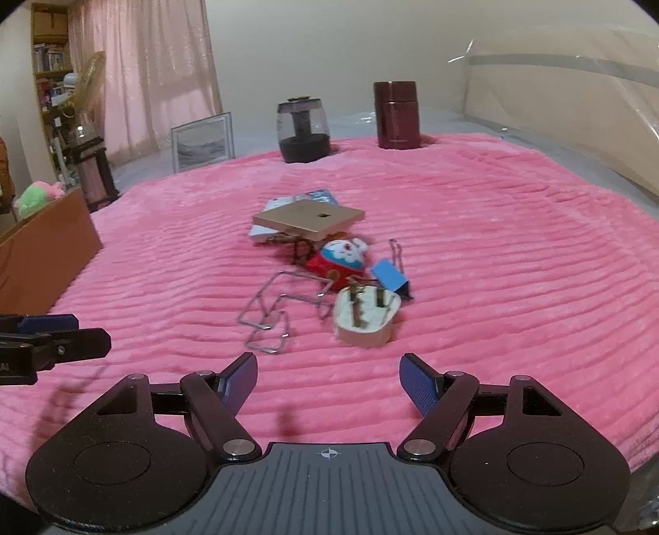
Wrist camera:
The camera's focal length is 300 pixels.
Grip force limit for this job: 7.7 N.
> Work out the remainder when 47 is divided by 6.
5
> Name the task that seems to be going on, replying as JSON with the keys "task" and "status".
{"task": "picking up or sorting a pile of small items on a bed", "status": "gripper open, nothing held"}
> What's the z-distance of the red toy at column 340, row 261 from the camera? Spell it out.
twenty-six centimetres
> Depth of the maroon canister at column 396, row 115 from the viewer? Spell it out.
sixty-five centimetres
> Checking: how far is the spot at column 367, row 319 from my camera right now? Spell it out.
twenty-two centimetres
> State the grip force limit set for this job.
7.7 N
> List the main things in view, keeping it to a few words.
Pink blanket, small item pile, dark containers, picture frame, brown box, curtain
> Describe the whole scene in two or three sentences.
An open black gripper faces a bed covered with a ribbed pink blanket, where a small pile of mixed items sits near the middle. Two dark containers and a framed picture stand further back, with a brown box on the left. A pale pink curtain and a shelf are visible in the background.
